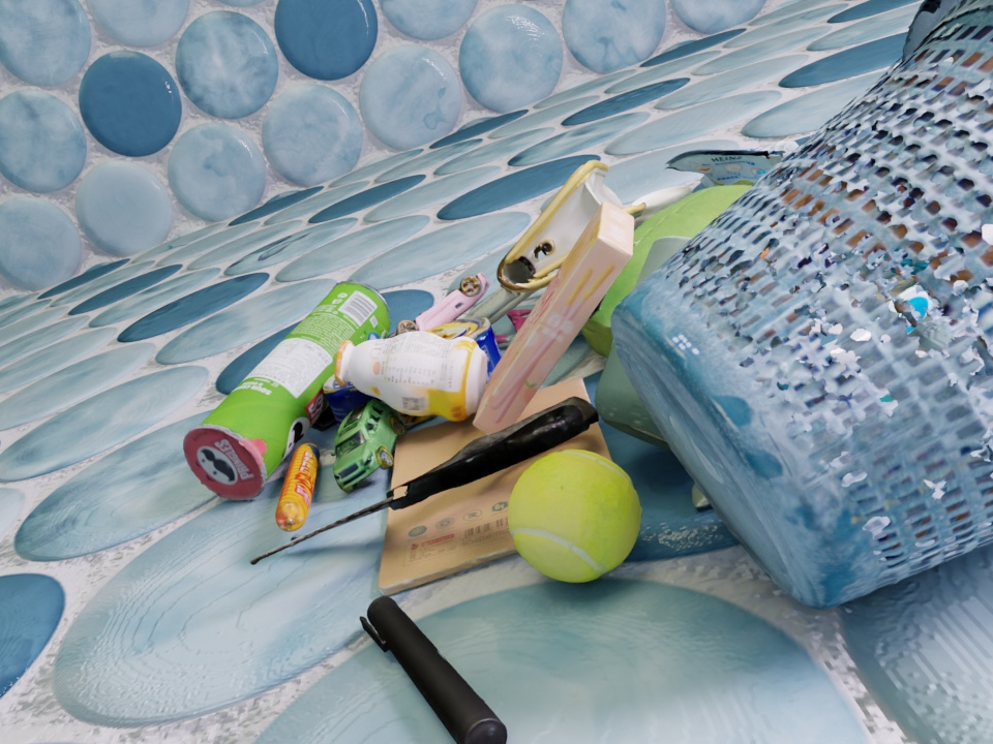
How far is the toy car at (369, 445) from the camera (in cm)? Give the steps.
Edges: (377, 400), (345, 492)
Actual span parallel to the image plane ≈ 7.1 cm
Span in the image = √((377 - 345)² + (492 - 400)²) = 97 px
Focal length ≈ 950 px
Depth = focal length · actual span / span in the image = 950 · 7.1 / 97 = 69.5 cm
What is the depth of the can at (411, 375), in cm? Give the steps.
Edges: (325, 396), (499, 358)
Actual span parallel to the image plane ≈ 14.4 cm
Span in the image = √((499 - 325)² + (396 - 358)²) = 178 px
Depth = focal length · actual span / span in the image = 950 · 14.4 / 178 = 76.9 cm
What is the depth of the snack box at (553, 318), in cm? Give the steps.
Edges: (628, 212), (481, 433)
Actual span parallel to the image plane ≈ 17.8 cm
Span in the image = √((628 - 481)² + (433 - 212)²) = 265 px
Depth = focal length · actual span / span in the image = 950 · 17.8 / 265 = 63.8 cm
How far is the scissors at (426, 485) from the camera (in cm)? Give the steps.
Edges: (251, 560), (594, 409)
Actual span parallel to the image plane ≈ 21.7 cm
Span in the image = √((594 - 251)² + (560 - 409)²) = 375 px
Depth = focal length · actual span / span in the image = 950 · 21.7 / 375 = 55.0 cm
